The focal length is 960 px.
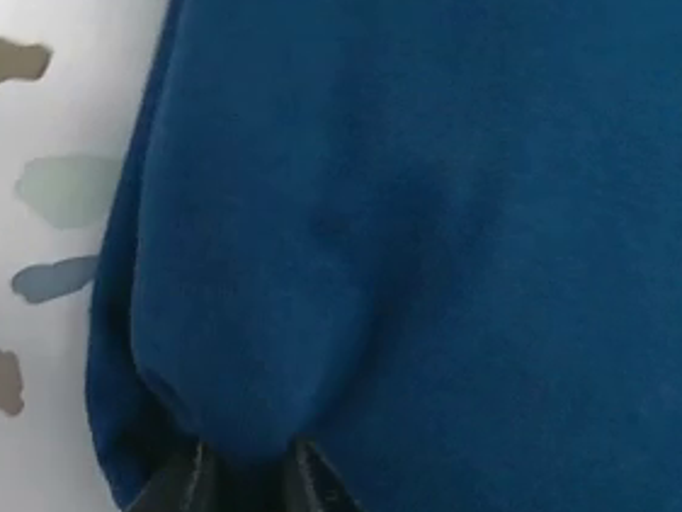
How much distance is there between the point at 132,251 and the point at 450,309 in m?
0.06

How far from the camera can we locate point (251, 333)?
15.0cm

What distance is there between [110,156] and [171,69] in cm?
1.7

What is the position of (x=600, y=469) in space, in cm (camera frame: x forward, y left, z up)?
(17.3, -4.7, -3.9)

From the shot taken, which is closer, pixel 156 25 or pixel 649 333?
pixel 156 25

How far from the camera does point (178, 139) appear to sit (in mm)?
148

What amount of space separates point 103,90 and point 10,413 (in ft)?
0.18

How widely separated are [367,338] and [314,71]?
0.146 feet

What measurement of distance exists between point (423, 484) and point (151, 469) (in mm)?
48

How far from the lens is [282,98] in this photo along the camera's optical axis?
0.507 feet

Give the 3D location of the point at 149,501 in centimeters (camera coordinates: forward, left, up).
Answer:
(11.1, 2.3, -2.9)

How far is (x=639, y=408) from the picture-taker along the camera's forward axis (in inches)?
6.85

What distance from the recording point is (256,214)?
0.15 m

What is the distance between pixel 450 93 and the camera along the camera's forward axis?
0.16 meters

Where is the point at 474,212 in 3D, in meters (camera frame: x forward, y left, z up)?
(0.165, -0.022, 0.007)

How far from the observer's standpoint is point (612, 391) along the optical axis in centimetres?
17.3

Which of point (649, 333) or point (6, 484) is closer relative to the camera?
point (6, 484)

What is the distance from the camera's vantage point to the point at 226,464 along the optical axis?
0.15 meters

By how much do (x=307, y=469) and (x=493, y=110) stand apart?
7.2 centimetres

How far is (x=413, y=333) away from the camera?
0.537ft
